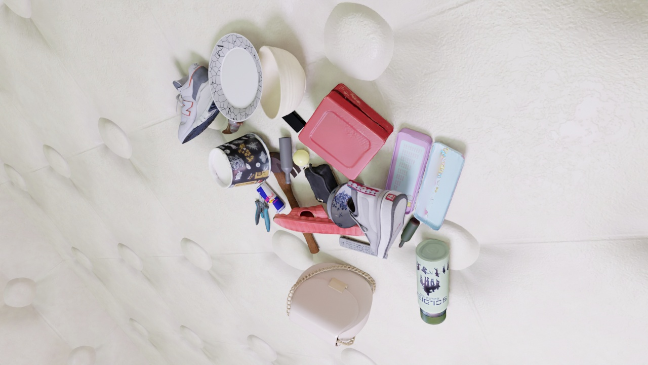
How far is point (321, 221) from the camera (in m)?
1.15
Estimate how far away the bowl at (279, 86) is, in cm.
97.6
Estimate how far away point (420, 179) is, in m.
0.97
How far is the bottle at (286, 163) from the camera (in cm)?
113.0
